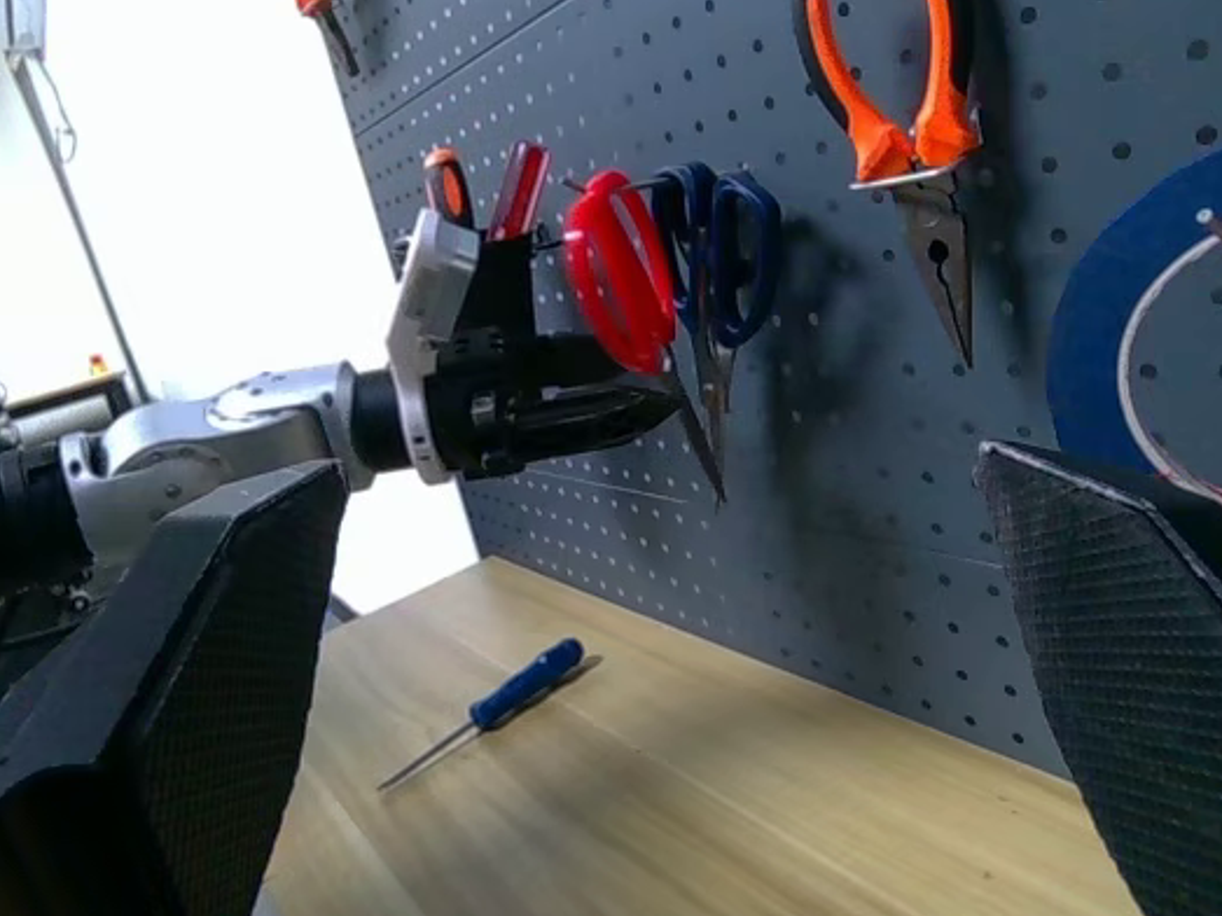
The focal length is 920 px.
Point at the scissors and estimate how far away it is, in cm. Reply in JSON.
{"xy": [611, 241], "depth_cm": 38.2}
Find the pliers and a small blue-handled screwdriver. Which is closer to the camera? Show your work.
Pliers: at (912, 164), depth ≈ 31.5 cm
Small blue-handled screwdriver: at (487, 713), depth ≈ 57.0 cm
Comparison: 31.5 < 57.0
Answer: pliers
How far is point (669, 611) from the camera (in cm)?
62.1
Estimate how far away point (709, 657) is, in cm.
57.8
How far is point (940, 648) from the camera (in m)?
0.419
